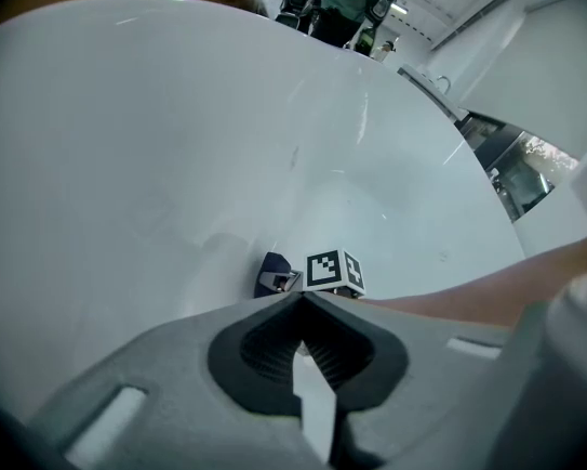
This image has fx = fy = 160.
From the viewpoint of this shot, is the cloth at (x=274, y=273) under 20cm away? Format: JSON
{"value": false}
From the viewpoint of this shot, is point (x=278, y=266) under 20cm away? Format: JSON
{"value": false}
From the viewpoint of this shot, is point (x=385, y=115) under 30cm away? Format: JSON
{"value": false}
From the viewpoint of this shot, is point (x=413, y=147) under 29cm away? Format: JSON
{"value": false}
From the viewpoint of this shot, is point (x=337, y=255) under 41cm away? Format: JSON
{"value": true}
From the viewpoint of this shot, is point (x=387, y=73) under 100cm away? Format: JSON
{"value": true}
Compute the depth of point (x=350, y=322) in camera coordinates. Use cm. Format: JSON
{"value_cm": 7.1}
